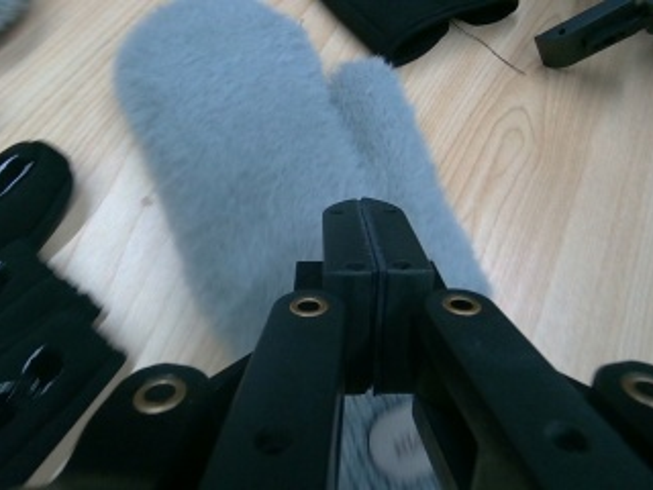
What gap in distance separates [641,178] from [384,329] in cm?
18.3

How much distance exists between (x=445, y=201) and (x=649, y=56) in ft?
0.535

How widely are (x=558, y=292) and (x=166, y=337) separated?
148mm

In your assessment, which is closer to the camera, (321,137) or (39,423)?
(39,423)

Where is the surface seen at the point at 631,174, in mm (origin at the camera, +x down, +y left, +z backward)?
(-32, -141, -201)

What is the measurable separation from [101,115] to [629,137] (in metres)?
0.241

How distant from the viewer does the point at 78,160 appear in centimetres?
17.4

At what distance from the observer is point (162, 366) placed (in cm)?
6.5

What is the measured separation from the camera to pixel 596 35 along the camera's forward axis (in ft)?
0.648

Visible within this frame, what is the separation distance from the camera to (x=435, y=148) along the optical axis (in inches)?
7.66

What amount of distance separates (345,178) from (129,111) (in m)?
0.094

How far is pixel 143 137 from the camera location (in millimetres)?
178

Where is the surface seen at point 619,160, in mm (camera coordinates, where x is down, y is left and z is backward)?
(-40, -137, -204)

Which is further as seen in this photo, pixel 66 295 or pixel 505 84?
pixel 505 84

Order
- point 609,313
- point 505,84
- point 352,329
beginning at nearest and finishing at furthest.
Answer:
point 352,329 < point 609,313 < point 505,84

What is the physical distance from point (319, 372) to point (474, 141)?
165 mm

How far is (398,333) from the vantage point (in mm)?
86

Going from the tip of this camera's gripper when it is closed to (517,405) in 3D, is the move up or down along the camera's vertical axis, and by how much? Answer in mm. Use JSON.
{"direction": "down", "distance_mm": 18}

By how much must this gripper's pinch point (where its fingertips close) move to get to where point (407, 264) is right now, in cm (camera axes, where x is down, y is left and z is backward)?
(0.2, -0.5, 2.5)

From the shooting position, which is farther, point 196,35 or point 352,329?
point 196,35

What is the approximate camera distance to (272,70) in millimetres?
190

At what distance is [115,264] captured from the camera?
0.158 metres

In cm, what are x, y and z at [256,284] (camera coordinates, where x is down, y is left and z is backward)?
(1.4, 2.4, -15.1)

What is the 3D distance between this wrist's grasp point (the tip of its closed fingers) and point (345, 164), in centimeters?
7.1

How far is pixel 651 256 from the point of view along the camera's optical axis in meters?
0.184

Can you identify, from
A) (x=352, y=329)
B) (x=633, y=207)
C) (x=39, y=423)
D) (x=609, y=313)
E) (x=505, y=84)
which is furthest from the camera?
(x=505, y=84)

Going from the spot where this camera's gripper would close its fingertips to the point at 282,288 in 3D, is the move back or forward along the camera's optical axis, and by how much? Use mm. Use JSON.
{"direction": "forward", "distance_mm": 39}
